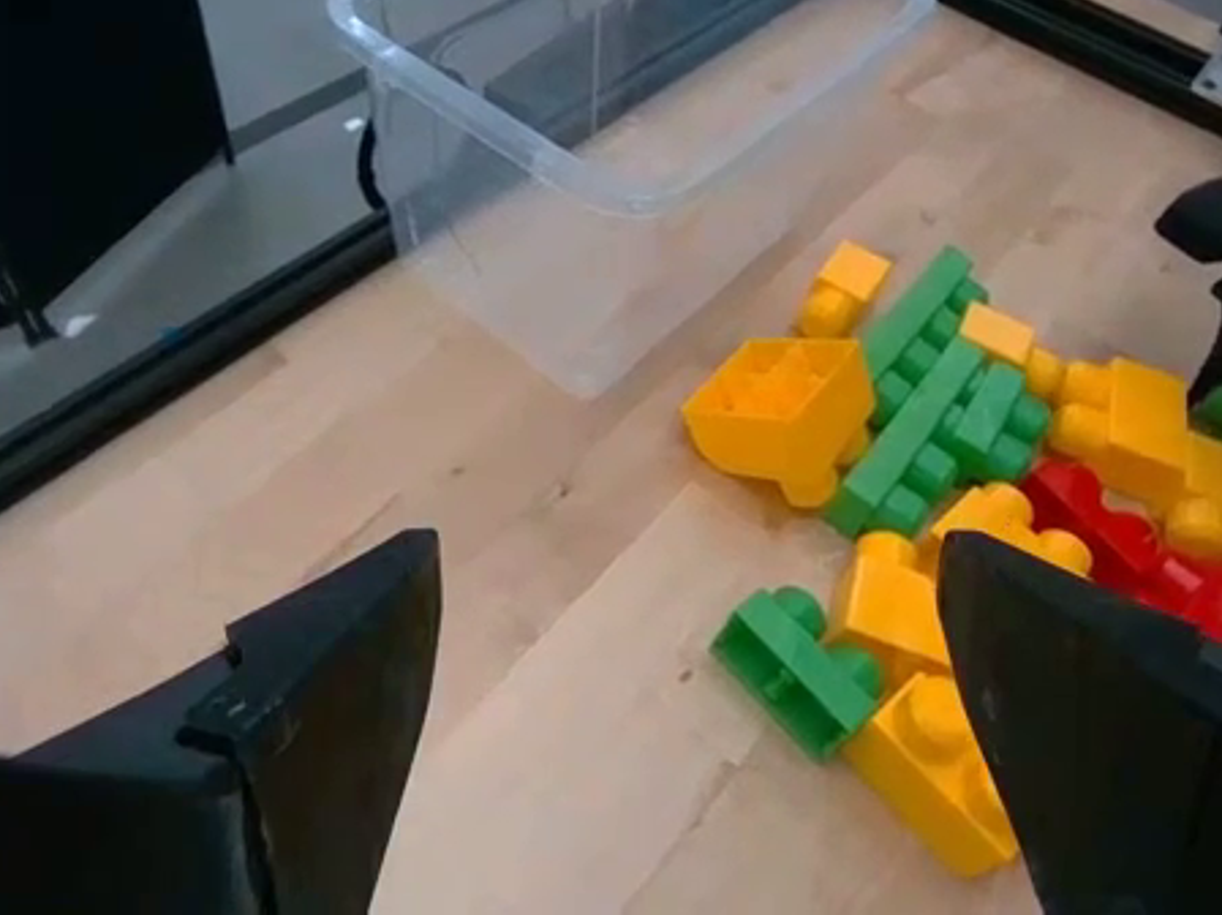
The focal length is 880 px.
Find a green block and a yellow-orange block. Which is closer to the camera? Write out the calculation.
Green block: pixel (812, 684), depth ≈ 33.6 cm
Yellow-orange block: pixel (777, 412), depth ≈ 39.6 cm
Depths: 33.6 < 39.6
Answer: green block
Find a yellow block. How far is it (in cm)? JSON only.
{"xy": [915, 755], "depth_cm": 31.7}
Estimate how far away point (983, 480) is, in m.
0.424
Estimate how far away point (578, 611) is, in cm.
37.9
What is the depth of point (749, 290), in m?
0.507
